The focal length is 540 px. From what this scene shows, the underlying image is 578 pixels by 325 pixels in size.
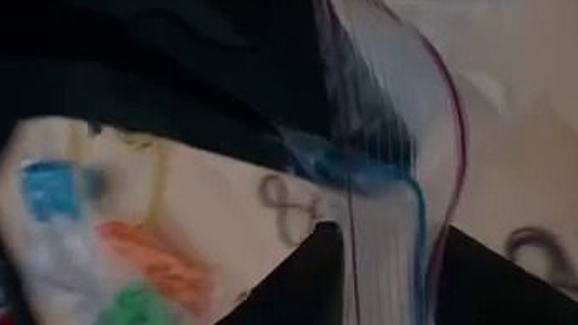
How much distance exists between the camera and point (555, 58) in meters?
0.279

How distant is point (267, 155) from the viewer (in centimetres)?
9.2

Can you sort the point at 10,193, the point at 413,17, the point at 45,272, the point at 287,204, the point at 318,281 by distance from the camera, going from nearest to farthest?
the point at 318,281
the point at 413,17
the point at 287,204
the point at 45,272
the point at 10,193

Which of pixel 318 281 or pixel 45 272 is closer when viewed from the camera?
pixel 318 281

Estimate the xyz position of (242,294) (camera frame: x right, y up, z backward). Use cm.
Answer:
(-3.6, -10.5, -43.6)

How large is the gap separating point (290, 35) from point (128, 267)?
0.418 metres

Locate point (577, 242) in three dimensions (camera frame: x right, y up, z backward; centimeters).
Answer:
(15.6, -4.4, -27.6)

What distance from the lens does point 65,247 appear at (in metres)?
0.587

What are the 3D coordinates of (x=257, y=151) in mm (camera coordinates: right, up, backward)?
(-5, 2, -92)

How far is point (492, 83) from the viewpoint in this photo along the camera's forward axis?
11.90 inches

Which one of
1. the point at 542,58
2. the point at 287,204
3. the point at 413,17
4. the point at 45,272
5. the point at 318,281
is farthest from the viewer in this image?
the point at 45,272

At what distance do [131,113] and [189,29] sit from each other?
0.064 feet

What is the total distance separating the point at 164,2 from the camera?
0.248ft

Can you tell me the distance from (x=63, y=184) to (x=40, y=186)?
36mm

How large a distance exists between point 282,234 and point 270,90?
33.1cm

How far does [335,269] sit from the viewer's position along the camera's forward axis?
0.281ft

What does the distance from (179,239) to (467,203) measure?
26.7 centimetres

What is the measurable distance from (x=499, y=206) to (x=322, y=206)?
0.127 metres

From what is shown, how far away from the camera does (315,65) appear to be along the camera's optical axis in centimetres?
8.5

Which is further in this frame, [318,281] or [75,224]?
[75,224]

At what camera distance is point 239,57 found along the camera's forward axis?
0.080 metres

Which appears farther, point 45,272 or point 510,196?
point 45,272

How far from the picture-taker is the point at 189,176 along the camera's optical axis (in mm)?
472
